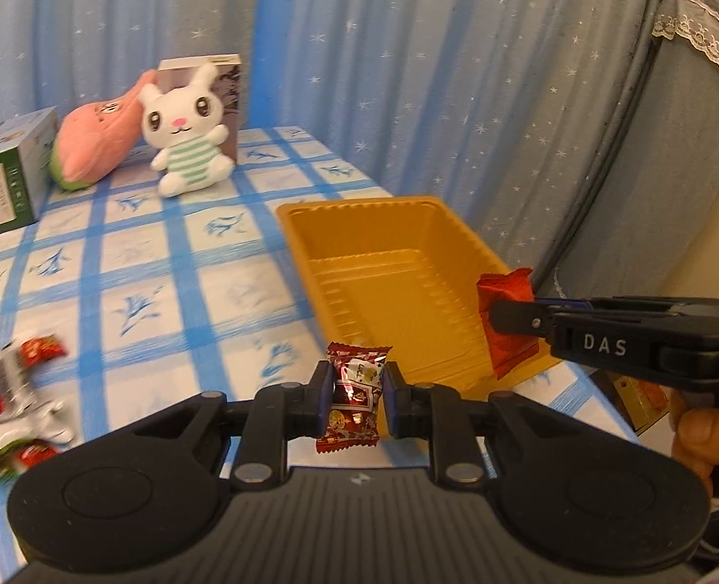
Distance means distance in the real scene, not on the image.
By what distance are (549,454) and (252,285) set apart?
356mm

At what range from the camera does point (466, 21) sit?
68.1 centimetres

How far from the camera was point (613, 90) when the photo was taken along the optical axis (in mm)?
810

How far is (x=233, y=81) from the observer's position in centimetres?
47.7

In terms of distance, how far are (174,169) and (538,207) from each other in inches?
44.47

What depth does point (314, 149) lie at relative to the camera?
677mm

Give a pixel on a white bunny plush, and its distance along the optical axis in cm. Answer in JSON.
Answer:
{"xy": [190, 131], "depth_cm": 43.1}

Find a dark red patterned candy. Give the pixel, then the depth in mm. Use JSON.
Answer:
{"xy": [353, 402], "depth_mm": 138}

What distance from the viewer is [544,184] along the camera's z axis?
3.537ft

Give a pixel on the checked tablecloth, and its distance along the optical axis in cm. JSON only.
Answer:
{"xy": [151, 266], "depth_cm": 36.8}

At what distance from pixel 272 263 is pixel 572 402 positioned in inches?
14.66

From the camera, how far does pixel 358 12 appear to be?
59.7 cm

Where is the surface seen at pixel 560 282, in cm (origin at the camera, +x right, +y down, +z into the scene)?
(74.7, -3.1, 120.0)

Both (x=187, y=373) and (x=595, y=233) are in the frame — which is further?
(x=595, y=233)

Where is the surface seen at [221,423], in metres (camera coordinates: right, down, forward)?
(-0.037, 0.036, 0.088)

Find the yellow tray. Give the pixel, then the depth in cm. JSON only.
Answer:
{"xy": [369, 285], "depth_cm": 41.0}

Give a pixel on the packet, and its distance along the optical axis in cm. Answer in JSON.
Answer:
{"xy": [506, 291], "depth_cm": 20.3}

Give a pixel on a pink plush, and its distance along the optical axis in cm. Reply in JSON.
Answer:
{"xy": [98, 140], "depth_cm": 41.5}

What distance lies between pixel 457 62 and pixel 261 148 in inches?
21.44

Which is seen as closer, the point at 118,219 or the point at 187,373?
the point at 187,373

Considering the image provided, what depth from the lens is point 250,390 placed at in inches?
11.42

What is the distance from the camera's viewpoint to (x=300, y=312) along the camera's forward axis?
1.198 feet
